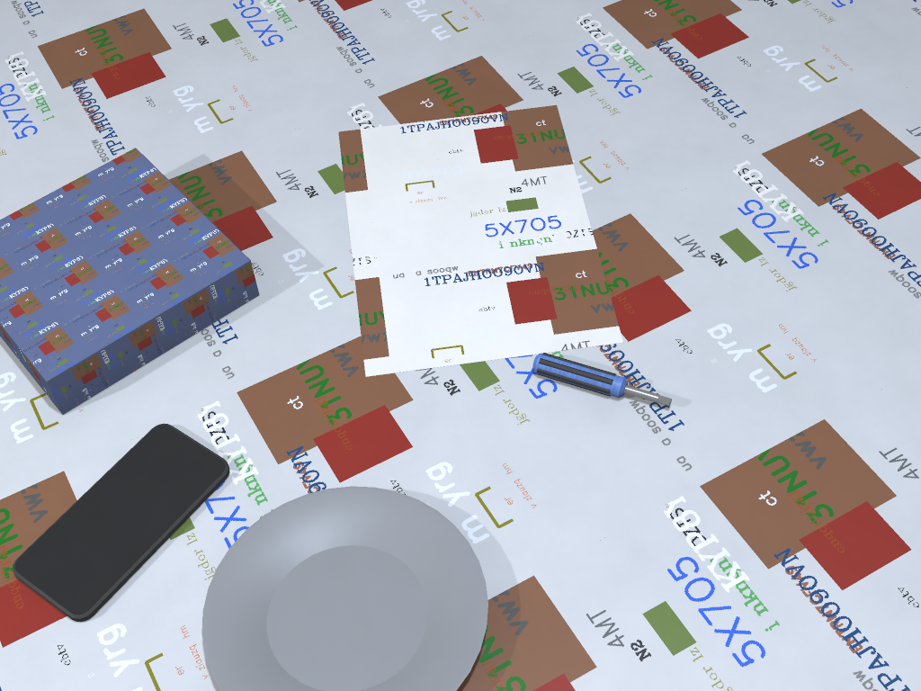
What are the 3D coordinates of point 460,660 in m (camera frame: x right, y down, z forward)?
(0.000, 0.209, 0.839)

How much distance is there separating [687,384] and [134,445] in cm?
43.2

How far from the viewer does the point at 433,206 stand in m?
1.130

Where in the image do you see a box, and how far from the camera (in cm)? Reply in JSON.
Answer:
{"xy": [111, 278], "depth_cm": 103.0}

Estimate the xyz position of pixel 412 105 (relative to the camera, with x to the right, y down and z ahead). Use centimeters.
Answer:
(-4.6, -23.1, 121.8)

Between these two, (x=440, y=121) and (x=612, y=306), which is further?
(x=440, y=121)

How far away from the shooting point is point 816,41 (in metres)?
1.253

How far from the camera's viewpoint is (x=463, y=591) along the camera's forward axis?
0.873 metres

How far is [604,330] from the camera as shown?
103.1cm

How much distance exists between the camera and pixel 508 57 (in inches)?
49.53

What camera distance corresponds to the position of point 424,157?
1.171m

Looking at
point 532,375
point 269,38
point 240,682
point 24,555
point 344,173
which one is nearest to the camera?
point 240,682

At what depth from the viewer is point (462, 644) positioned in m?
0.848

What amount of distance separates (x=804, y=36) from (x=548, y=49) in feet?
0.838

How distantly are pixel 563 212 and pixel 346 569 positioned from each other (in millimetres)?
393

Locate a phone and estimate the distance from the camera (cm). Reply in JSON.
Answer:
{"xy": [120, 522], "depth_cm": 92.6}

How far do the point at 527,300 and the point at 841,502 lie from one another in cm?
30.1

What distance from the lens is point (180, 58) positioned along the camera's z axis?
4.198 feet

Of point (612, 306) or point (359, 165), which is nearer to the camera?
point (612, 306)
